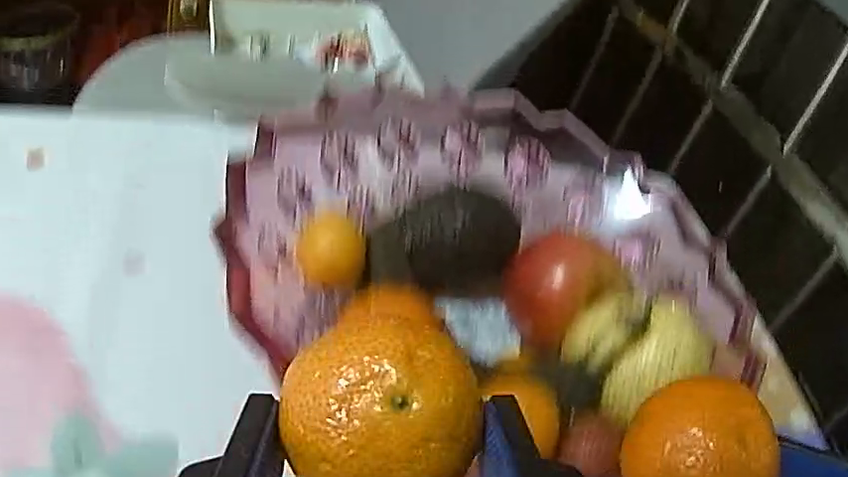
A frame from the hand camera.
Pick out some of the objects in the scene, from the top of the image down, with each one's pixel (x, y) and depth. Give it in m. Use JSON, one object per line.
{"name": "pink fruit basket", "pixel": [365, 156], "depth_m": 0.343}
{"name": "red apple", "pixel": [551, 278], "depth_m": 0.287}
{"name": "yellow-green fruit", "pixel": [672, 347], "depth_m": 0.219}

